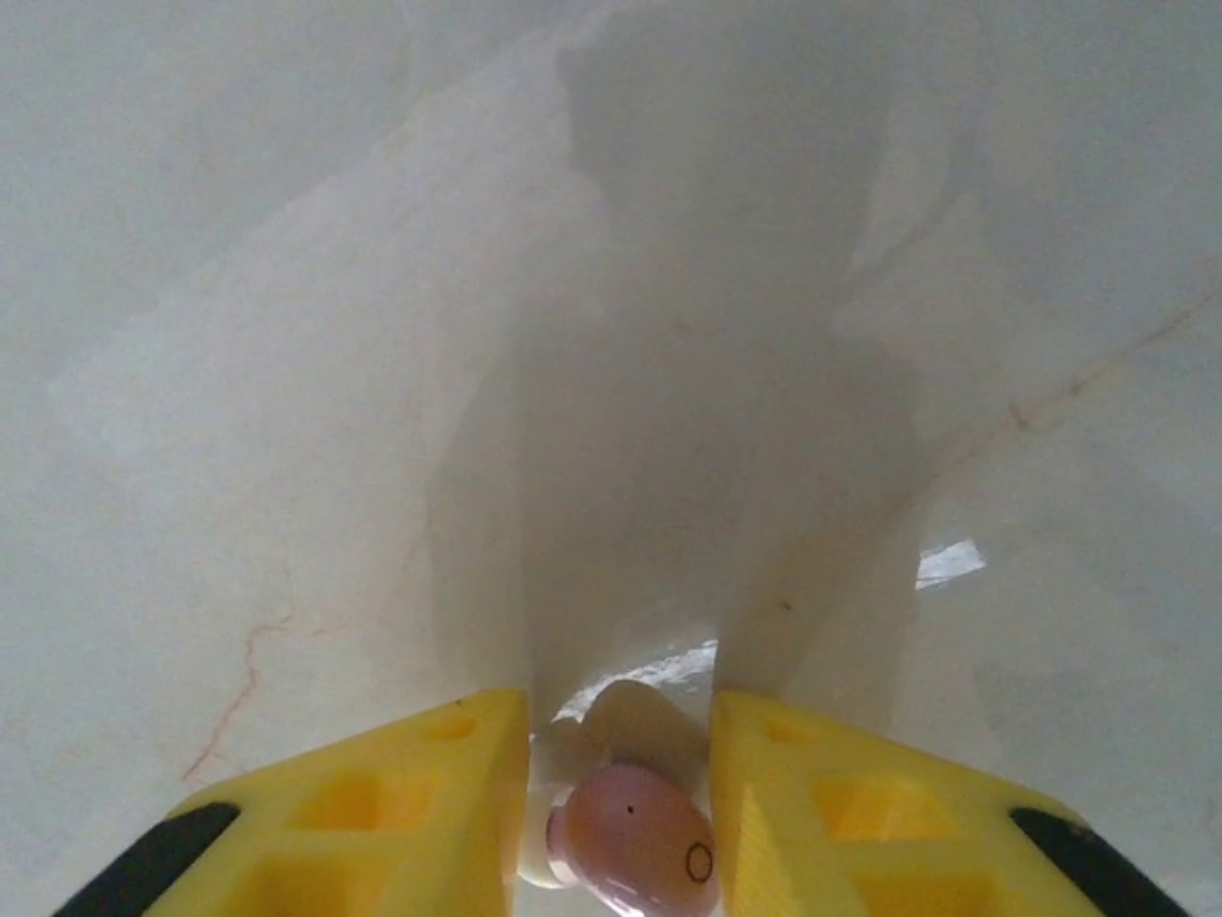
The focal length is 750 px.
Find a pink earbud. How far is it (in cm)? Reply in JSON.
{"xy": [625, 831], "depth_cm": 8.4}
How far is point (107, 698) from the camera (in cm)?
10.2
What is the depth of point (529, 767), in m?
0.096
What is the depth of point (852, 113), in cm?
6.5
